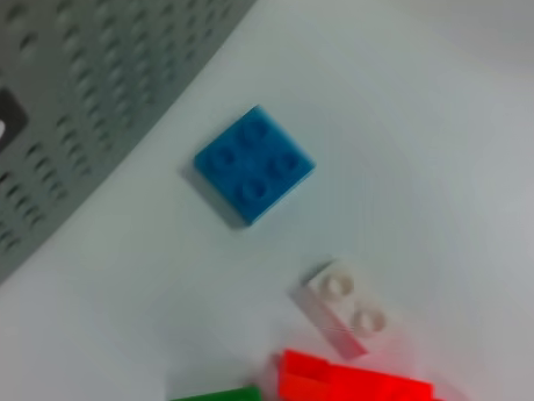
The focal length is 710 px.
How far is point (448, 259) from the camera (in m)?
0.254
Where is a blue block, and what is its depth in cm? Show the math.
Location: (253, 163)
Edges: (221, 193), (286, 134)
Span in the image = sqrt((286 - 221)**2 + (193 - 134)**2) = 88 px
Real span ~ 3.2 cm
Depth = focal length * real span / span in the image = 710 * 3.2 / 88 = 25.8 cm
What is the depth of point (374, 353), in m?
0.245
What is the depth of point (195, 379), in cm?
24.0
